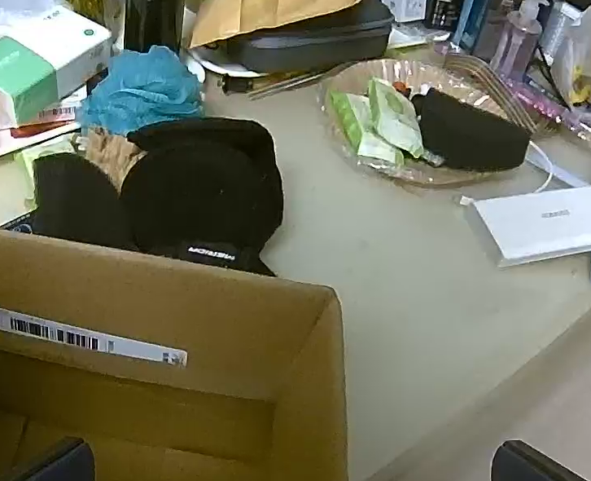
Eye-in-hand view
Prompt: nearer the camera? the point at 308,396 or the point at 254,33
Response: The point at 308,396

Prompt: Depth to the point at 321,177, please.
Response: 61 cm

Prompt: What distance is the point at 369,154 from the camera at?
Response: 61 cm

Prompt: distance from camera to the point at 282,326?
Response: 29 cm

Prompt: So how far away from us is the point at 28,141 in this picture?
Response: 56 cm

